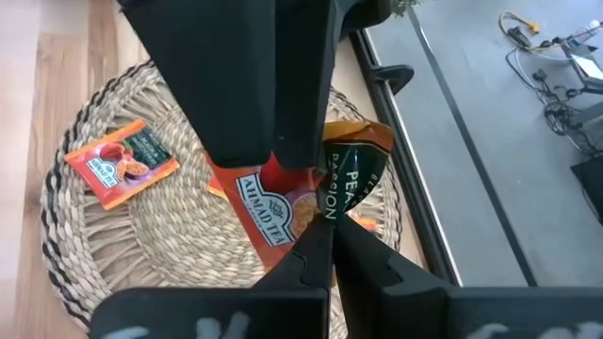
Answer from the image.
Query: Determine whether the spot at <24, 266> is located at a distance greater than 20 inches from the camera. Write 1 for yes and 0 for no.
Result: 0
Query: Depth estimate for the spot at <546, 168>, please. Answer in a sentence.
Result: I'd estimate 87.9 inches.
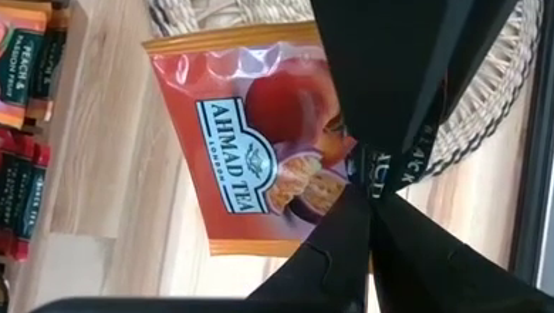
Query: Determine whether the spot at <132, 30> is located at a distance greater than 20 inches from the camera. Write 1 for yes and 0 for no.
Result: 0
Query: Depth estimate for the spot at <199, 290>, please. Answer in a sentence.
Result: I'd estimate 14.5 inches.
